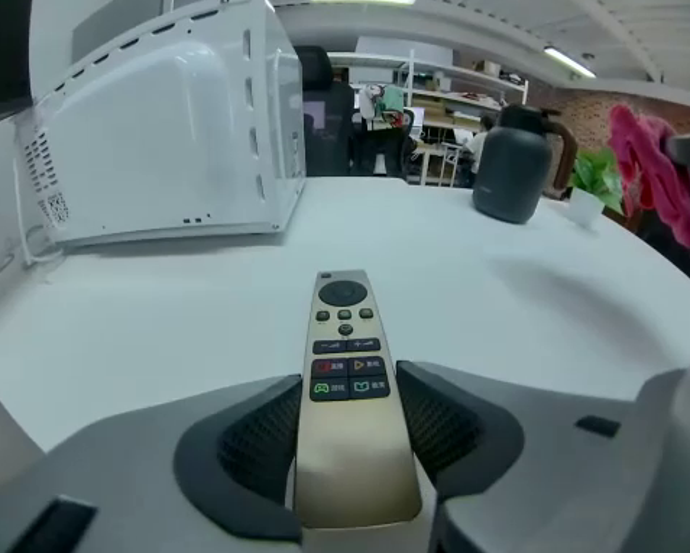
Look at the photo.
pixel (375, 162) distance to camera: 64 inches
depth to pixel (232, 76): 5 inches
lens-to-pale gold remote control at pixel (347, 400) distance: 4 inches
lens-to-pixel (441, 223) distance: 12 inches
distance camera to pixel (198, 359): 5 inches
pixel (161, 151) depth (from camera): 6 inches
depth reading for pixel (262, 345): 6 inches
